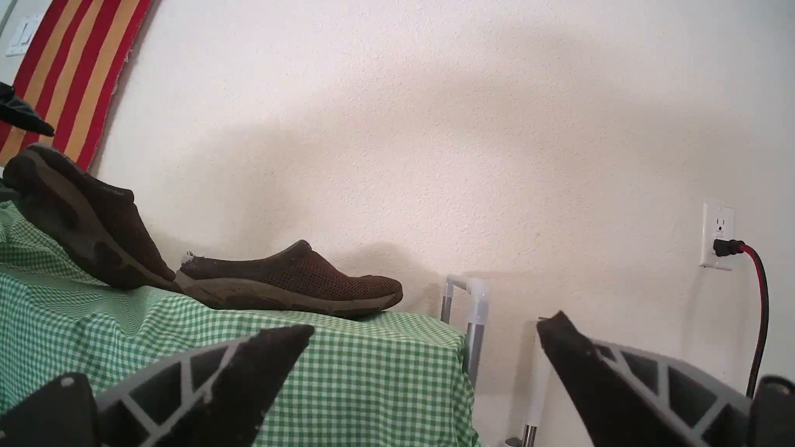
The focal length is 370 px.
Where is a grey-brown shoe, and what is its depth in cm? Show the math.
Location: (295, 278)
Endpoints: (179, 268), (400, 283)
Span in the image = √((400 − 179)² + (283 − 268)²) = 222 px
Physical span ≈ 24.9 cm
Depth = focal length × physical span ÷ span in the image = 370 × 24.9 ÷ 222 = 41.5 cm
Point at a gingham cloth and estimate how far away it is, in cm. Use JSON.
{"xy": [367, 429], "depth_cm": 24.8}
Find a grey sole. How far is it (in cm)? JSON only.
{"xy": [220, 291], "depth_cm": 36.6}
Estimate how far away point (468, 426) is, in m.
0.263
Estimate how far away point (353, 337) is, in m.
0.264
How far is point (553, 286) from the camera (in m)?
0.592
